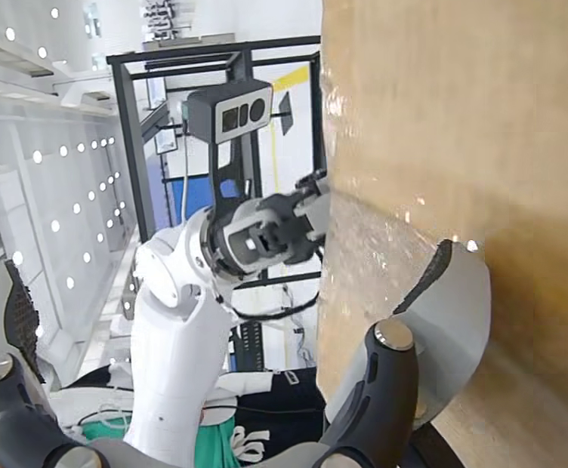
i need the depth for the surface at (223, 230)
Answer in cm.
28.7 centimeters
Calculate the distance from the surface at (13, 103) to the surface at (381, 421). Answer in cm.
613.7 centimeters
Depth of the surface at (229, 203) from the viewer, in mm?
309 millimeters
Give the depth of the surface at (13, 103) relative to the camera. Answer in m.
4.504 meters
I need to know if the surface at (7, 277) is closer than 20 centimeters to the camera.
yep
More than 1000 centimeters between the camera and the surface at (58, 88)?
nope
